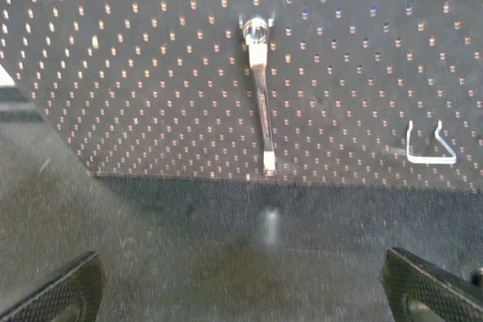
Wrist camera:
In a left-right mirrored copy of this photo, which side shows the metal hook at (424, 160), right or left? Left
For the metal hook at (424, 160) to be deleted by the crop, which half of the frame should be trimmed off, right or left? Right
Which way does the pegboard at (130, 68) travel if it's shoved inward, toward the photo's middle, right or left? Right
